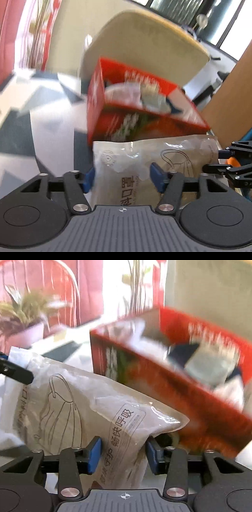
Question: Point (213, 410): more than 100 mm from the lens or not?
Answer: Yes.

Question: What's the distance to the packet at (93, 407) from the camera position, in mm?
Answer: 135 mm.

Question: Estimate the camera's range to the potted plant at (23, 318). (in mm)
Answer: The depth is 468 mm.

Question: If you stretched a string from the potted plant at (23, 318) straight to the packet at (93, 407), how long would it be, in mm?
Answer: Around 499 mm.

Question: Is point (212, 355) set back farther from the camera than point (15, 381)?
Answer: Yes.

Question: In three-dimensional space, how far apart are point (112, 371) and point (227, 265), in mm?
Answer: approx 319 mm

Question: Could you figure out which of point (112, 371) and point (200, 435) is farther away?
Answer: Point (112, 371), by depth.

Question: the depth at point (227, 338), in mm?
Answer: The camera is 337 mm from point (227, 338).

